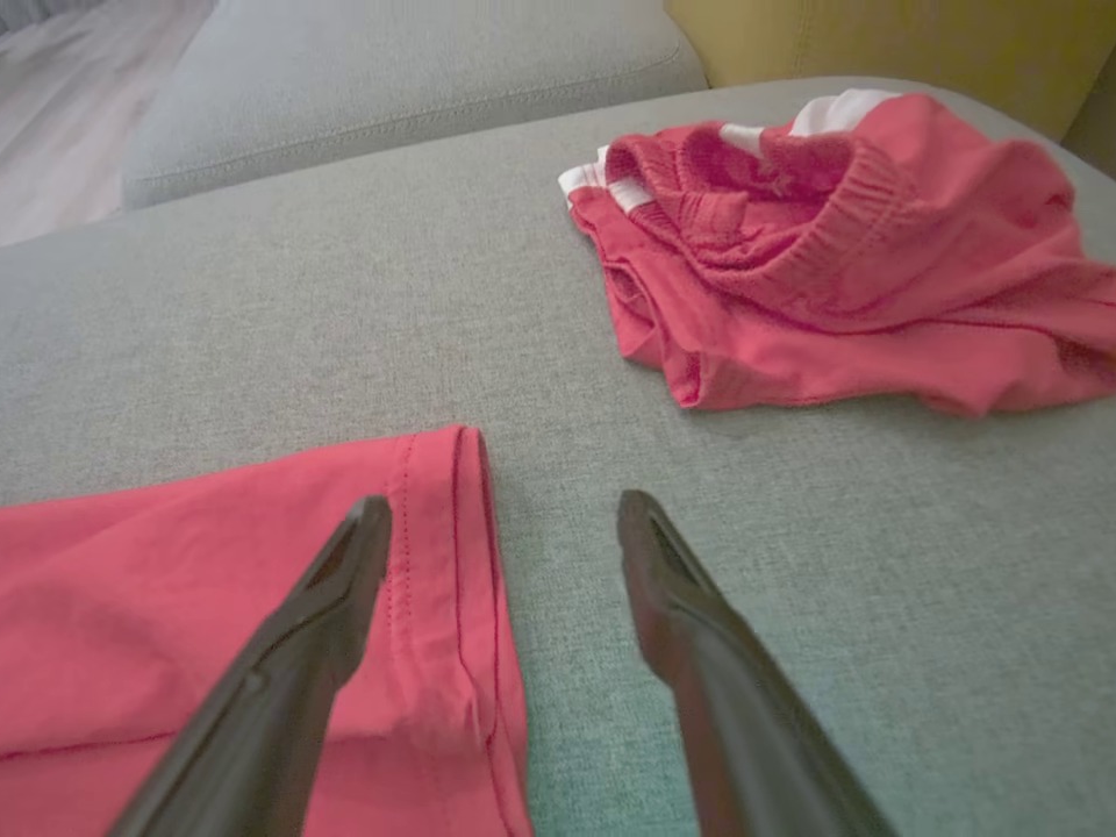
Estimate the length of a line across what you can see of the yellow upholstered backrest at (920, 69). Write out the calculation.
Physical span: about 31.8 cm
Edge pixels: (706, 69), (1099, 69)
Apparent span = 1099 - 706 = 393 px
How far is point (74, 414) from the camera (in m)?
0.22
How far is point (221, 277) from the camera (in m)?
0.27
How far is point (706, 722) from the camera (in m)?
0.07
